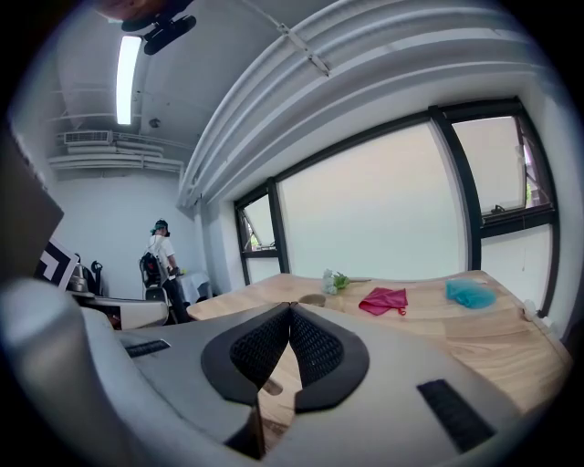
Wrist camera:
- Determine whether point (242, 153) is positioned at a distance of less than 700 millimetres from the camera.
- No.
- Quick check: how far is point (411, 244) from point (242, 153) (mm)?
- 1712 millimetres or so.
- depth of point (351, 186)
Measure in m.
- Point (351, 186) sits about 1.04 metres away.
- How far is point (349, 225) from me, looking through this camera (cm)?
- Close to 108 centimetres.
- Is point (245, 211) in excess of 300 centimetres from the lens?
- No.
